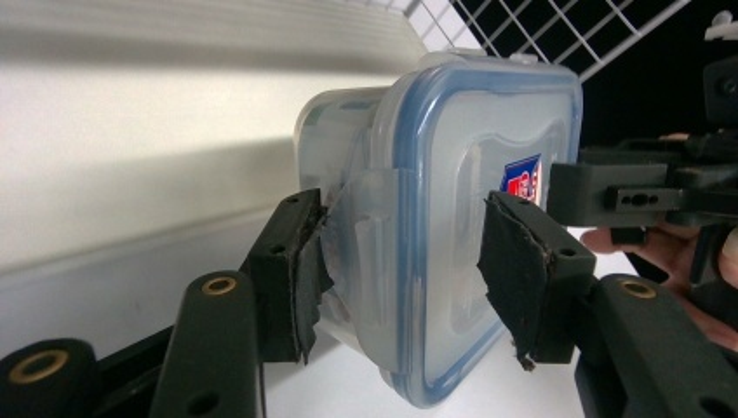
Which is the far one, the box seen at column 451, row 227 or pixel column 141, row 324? pixel column 141, row 324
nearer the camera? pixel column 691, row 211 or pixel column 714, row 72 pixel column 691, row 211
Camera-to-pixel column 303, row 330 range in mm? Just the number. 80
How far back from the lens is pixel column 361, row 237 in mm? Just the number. 92
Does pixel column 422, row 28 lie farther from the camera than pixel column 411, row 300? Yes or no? Yes.
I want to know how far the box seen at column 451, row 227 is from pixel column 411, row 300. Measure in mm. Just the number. 22
